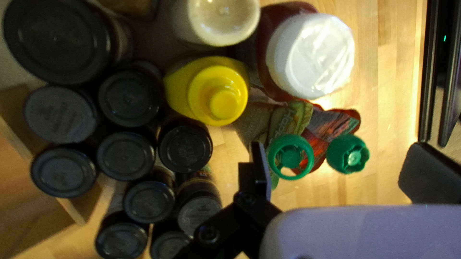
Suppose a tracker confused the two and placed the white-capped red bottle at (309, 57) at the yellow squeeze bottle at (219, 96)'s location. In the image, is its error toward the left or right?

Left.

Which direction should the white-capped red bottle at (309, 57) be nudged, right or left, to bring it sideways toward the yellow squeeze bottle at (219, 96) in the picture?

Left.

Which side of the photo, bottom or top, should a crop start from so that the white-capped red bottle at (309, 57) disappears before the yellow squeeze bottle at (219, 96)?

Top.

